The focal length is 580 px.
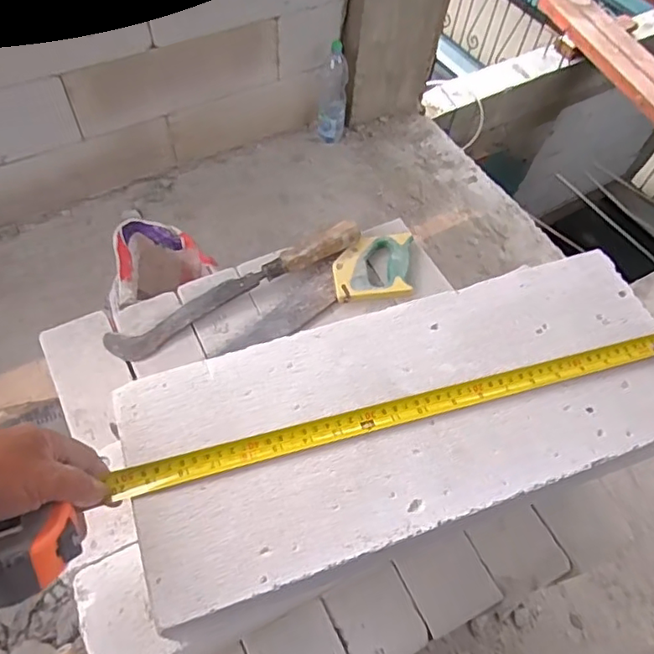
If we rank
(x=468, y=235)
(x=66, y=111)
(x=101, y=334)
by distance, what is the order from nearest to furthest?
(x=101, y=334)
(x=66, y=111)
(x=468, y=235)

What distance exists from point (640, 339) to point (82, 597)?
0.555 meters

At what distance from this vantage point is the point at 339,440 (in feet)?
1.561

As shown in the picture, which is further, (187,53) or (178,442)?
(187,53)

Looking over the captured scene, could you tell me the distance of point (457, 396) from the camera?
1.634 feet

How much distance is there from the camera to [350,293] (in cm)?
88.8

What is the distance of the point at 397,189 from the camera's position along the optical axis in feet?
6.122

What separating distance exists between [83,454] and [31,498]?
0.185ft

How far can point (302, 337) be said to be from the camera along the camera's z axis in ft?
1.727

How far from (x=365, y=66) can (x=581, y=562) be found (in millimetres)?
1564

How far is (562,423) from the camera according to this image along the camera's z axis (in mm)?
493

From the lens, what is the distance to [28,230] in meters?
1.650

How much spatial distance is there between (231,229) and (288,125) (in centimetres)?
39.8

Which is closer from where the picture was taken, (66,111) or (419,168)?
(66,111)

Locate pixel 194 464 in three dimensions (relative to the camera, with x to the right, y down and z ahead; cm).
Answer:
(-10.4, 10.9, 45.5)

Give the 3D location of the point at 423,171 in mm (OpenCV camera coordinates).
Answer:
(320, -519, 1921)

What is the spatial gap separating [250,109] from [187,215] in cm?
37.3

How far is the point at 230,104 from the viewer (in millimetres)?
1702

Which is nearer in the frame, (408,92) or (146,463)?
(146,463)

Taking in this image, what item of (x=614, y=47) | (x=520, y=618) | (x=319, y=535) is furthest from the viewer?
(x=614, y=47)

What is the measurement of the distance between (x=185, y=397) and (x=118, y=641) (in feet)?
0.683

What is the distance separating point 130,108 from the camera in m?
1.537

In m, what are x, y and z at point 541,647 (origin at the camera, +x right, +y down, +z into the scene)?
(0.448, 0.671, 1.204)
